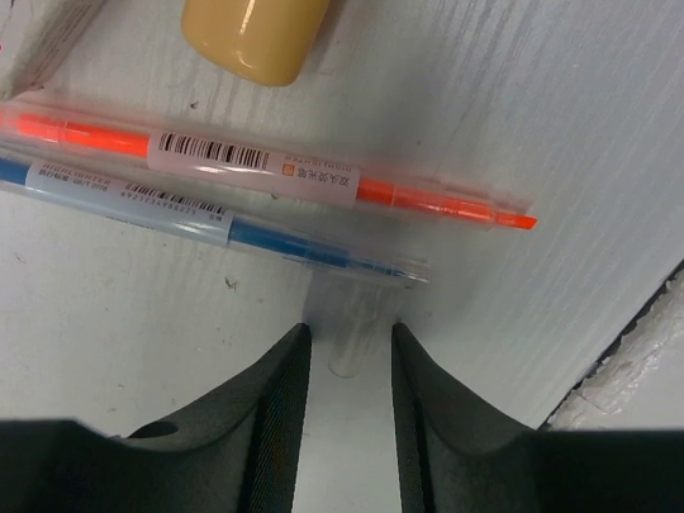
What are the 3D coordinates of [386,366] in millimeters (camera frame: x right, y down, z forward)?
(15, 35, 156)

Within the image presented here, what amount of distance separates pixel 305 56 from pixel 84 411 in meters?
0.151

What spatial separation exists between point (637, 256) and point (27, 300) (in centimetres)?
17.6

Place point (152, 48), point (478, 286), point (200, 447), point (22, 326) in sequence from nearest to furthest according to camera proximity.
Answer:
1. point (200, 447)
2. point (152, 48)
3. point (478, 286)
4. point (22, 326)

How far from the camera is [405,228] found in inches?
5.02

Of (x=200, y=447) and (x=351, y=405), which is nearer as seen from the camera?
(x=200, y=447)

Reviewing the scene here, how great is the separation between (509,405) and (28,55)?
0.160m

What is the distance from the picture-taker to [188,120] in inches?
4.62

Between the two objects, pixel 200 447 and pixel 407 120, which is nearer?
pixel 200 447

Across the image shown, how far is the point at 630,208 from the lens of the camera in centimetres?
12.0

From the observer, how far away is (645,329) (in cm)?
13.8

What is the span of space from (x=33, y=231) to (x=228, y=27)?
8.6 centimetres

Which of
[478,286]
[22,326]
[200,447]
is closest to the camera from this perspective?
[200,447]

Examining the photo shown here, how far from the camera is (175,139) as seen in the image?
115 mm

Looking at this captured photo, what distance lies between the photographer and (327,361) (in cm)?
15.7

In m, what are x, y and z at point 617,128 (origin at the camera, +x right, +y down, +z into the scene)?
(0.063, -0.029, 0.110)

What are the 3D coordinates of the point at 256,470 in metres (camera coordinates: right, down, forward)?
(-0.014, 0.036, 0.083)

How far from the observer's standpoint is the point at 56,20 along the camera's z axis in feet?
0.313

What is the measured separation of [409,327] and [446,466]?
8.4 centimetres

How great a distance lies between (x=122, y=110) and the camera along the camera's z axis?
117 millimetres

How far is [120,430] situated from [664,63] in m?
0.200

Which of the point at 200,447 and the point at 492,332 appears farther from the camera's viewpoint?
the point at 492,332

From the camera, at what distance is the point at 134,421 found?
0.180 m
